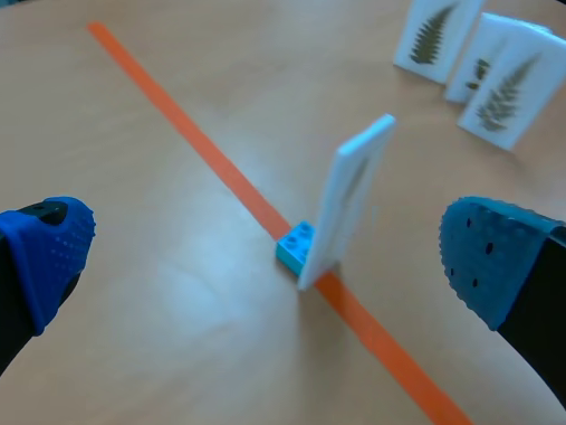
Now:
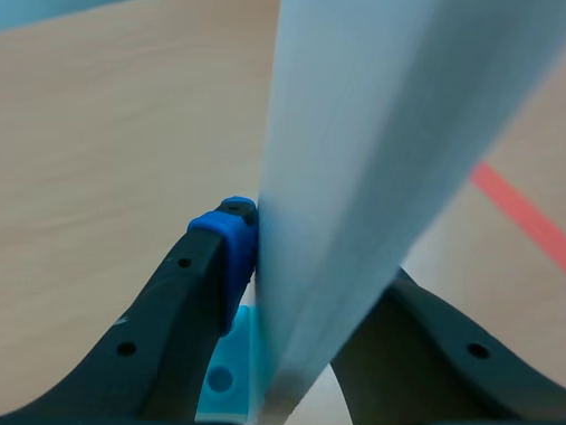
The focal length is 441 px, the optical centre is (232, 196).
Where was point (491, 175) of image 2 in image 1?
[207, 137]
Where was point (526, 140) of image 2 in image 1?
[235, 111]
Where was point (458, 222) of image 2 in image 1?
[178, 169]
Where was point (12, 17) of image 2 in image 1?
out of view
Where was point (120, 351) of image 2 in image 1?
on the gripper
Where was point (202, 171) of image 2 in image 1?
[4, 155]
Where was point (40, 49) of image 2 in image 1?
out of view
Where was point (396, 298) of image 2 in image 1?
on the gripper
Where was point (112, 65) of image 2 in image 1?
out of view
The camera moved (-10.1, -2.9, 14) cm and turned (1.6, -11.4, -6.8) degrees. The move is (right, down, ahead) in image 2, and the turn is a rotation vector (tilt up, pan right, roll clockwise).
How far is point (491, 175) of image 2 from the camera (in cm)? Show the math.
Match in image 1: (207, 137)
Lens distortion: small
With the camera's turn undone = (207, 137) rotated by (-1.6, 11.4, 6.8) degrees = (301, 152)
Disparity in x = 301 − 491 = -190 px
Pixels from centre = 301 − 232 = 69 px
Depth = (focal length × move right − pixels from centre × move ahead) ÷ disparity = (441 × (-10.1) − 69 × 14) ÷ (-190) = (-4454.1 − 966) ÷ (-190) = -5420.1 ÷ (-190) = 28.5 cm
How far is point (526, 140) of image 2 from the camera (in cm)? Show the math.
Match in image 1: (235, 111)
Lens distortion: small
With the camera's turn undone = (235, 111) rotated by (-1.6, 11.4, 6.8) degrees = (333, 128)
Disparity in x = 333 − 526 = -193 px
Pixels from centre = 333 − 232 = 101 px
Depth = (focal length × move right − pixels from centre × move ahead) ÷ disparity = (441 × (-10.1) − 101 × 14) ÷ (-193) = (-4454.1 − 1414) ÷ (-193) = -5868.1 ÷ (-193) = 30.4 cm
